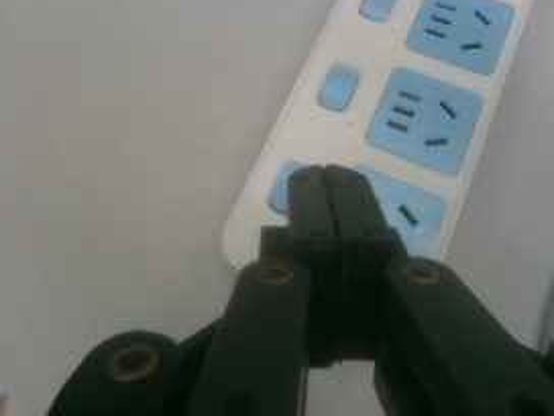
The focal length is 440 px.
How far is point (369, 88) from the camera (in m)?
0.162
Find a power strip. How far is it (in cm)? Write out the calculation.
Location: (302, 131)
Endpoints: (301, 77), (483, 141)
Apparent size = sqrt((483 - 301)^2 + (141 - 77)^2) = 193 px
True size: about 6.9 cm
Depth = focal length * true size / apparent size = 440 * 6.9 / 193 = 15.7 cm
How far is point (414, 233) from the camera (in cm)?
14.4
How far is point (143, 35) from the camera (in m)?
0.210
